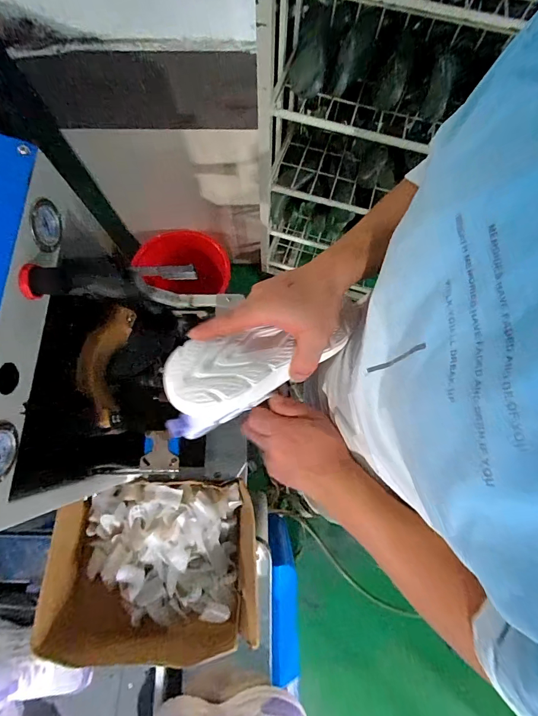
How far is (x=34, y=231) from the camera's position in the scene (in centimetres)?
36.2

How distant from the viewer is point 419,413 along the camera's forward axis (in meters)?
0.273

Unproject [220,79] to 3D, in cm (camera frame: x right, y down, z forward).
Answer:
(-10.9, -61.7, 72.8)

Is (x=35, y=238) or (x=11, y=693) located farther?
(x=11, y=693)

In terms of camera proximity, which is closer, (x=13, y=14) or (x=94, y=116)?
(x=13, y=14)

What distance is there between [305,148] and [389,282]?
814 mm

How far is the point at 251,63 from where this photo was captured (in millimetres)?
681

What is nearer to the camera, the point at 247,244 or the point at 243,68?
the point at 243,68

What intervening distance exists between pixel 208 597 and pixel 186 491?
0.177m

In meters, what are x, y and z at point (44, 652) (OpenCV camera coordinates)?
(-0.338, 0.430, 0.580)

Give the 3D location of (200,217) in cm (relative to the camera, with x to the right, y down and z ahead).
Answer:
(-24.4, -50.7, 121.6)

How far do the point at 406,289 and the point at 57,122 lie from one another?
39.81 inches

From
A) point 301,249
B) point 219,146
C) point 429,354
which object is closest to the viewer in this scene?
point 429,354

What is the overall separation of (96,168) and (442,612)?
1.212 meters

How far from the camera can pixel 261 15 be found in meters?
0.489

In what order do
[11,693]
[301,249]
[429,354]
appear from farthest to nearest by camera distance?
[301,249]
[11,693]
[429,354]

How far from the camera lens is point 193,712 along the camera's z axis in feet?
2.200

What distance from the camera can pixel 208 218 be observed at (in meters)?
1.224

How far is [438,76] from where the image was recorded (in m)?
0.763

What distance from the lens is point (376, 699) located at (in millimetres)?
1502

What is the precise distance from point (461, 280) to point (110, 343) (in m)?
0.523

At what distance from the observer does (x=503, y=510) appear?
205mm

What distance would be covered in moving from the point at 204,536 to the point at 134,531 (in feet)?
0.470
